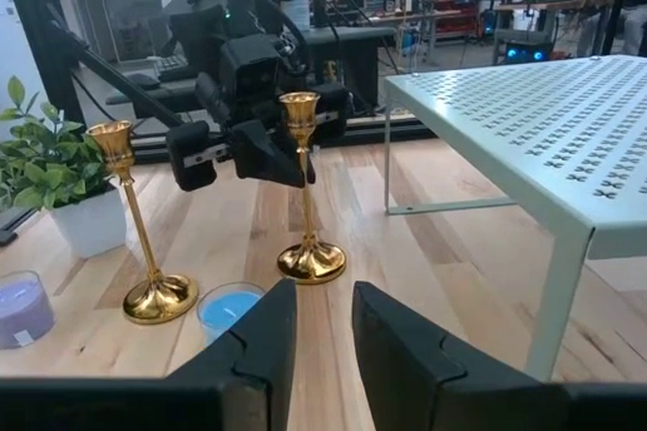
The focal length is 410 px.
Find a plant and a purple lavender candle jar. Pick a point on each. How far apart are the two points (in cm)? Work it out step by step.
Plant: pixel (44, 171), depth ≈ 37.7 cm
Purple lavender candle jar: pixel (8, 302), depth ≈ 33.0 cm
Difference in the image plane ≈ 11.4 cm
Depth difference = 37.7 − 33.0 = 4.7 cm
Total distance = √(difference in the image plane² + depth difference²) = √(11.4² + 4.7²) = 12.3 cm
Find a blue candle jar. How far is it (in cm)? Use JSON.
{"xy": [228, 301], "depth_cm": 29.9}
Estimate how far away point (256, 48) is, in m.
0.361
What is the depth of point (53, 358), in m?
0.318
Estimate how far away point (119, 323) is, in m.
0.350
